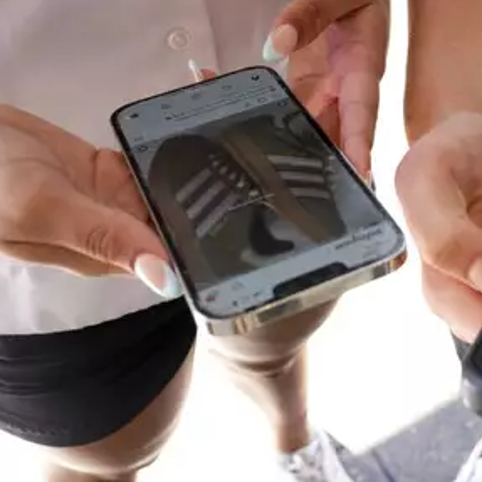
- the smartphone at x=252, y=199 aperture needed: 8 cm
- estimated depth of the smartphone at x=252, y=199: 59 cm
